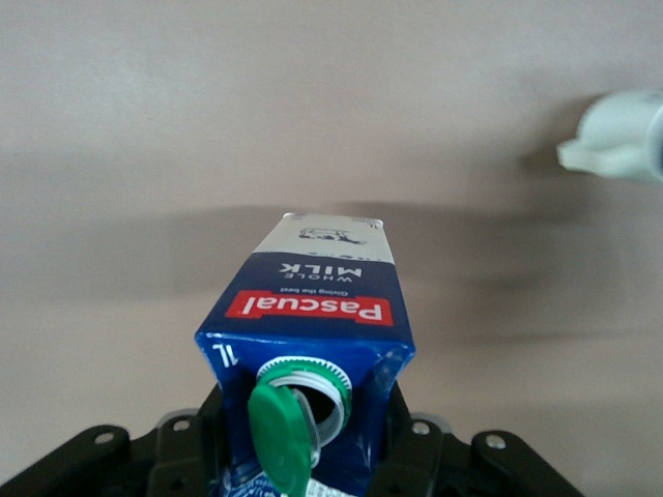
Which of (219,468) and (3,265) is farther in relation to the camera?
(3,265)

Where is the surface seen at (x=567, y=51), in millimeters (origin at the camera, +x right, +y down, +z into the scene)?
(215, -187, 368)

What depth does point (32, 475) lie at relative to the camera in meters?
0.092

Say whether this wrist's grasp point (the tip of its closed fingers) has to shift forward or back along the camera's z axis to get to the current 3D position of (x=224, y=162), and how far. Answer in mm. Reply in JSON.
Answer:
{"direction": "forward", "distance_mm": 227}

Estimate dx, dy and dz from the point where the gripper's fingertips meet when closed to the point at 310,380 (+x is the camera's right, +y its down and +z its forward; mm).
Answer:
(3, -25, -46)

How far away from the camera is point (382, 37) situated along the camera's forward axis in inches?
14.15

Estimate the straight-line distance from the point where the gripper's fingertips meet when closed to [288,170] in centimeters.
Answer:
27.5

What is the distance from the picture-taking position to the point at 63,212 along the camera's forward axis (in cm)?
40.2

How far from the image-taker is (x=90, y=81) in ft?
1.190

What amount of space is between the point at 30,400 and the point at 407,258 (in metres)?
0.476

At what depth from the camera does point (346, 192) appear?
0.405m

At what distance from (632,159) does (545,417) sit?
350 millimetres

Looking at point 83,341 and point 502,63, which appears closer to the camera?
point 502,63

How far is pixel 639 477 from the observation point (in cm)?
55.1

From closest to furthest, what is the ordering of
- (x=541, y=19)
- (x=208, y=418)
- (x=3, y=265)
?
(x=208, y=418) → (x=541, y=19) → (x=3, y=265)

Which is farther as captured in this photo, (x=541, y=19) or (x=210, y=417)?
(x=541, y=19)

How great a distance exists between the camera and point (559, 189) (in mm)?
412

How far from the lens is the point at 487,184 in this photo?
408 millimetres

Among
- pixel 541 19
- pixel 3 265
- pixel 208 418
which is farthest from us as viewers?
pixel 3 265

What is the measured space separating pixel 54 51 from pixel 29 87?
4.2 centimetres

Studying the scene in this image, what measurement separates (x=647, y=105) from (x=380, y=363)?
0.331m

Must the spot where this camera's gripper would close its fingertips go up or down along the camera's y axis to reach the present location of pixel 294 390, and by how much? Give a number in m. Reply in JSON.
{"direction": "up", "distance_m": 0.021}

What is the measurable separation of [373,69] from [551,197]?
0.224 metres

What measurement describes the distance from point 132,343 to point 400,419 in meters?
0.422

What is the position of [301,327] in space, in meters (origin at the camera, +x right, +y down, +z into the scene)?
(-0.010, 0.024, 0.128)

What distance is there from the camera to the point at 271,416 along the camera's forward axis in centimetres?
11.5

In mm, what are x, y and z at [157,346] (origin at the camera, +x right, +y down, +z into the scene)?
(-202, 107, 458)
